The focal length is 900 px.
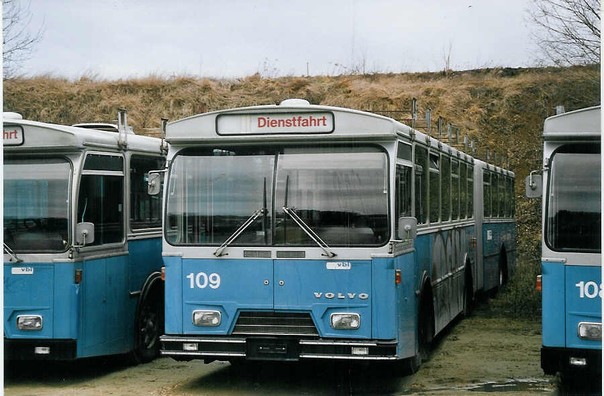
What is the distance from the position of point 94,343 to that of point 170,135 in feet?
8.78

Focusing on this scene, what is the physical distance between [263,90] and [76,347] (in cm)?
2017

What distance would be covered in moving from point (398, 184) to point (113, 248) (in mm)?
3663

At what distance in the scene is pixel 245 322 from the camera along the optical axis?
898 cm

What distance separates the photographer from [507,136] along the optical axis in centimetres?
2845

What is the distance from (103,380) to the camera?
10250 mm

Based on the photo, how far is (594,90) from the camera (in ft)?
37.4

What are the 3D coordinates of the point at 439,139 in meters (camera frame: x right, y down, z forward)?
(1.94, -0.82, 12.68)

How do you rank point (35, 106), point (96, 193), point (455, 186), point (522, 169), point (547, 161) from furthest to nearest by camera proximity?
point (522, 169), point (35, 106), point (455, 186), point (96, 193), point (547, 161)

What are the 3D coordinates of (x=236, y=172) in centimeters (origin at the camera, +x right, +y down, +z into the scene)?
(-66, -26, 906)

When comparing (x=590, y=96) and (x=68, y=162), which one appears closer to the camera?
(x=68, y=162)

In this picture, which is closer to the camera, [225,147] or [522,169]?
[225,147]

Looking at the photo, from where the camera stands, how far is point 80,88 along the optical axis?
2594cm

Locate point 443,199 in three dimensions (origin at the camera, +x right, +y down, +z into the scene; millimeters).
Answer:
(1945, 23, 12336)

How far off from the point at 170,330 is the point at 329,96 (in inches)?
864

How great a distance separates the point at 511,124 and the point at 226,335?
2153 cm

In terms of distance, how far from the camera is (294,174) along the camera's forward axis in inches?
352

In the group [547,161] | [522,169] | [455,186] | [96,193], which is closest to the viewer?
[547,161]

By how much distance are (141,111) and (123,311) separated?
18517 mm

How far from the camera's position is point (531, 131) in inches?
1116

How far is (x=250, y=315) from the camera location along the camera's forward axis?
8969 millimetres

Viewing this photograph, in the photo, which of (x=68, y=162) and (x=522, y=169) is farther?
(x=522, y=169)

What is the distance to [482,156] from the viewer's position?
64.3 feet
